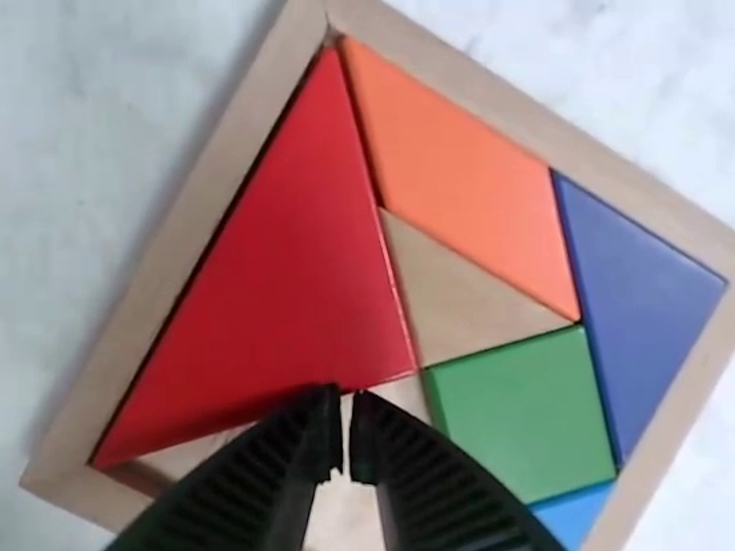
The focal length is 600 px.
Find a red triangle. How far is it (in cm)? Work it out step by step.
Pixel: (290, 307)
Edges: (209, 255), (413, 370)
Span in pixels = √((413 − 209)² + (370 − 255)²) = 234 px
True span ≈ 4.8 cm
Depth = focal length × true span ÷ span in pixels = 600 × 4.8 ÷ 234 = 12.3 cm
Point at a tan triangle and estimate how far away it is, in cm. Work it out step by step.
Pixel: (467, 312)
Edges: (420, 360), (477, 267)
Span in pixels = √((477 − 420)² + (360 − 267)²) = 109 px
True span ≈ 2.3 cm
Depth = focal length × true span ÷ span in pixels = 600 × 2.3 ÷ 109 = 12.7 cm
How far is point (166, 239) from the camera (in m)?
0.121
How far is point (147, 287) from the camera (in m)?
0.122
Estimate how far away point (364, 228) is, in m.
0.123
